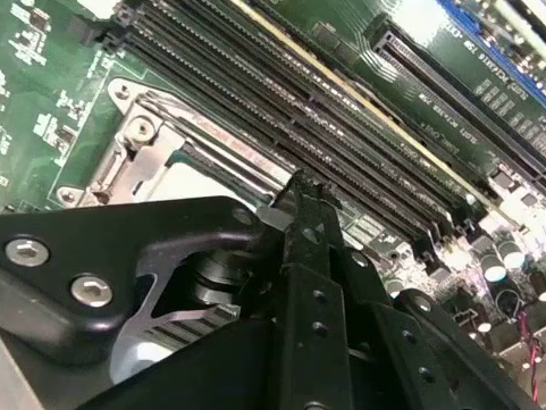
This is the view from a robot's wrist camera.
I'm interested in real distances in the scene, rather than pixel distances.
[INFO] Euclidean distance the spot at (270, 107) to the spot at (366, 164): 4 cm
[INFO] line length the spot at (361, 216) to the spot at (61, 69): 12 cm
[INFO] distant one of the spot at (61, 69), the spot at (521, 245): the spot at (521, 245)
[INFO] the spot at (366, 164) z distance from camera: 17 cm
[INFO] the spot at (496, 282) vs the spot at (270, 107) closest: the spot at (270, 107)
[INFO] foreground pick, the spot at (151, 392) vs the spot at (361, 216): the spot at (151, 392)
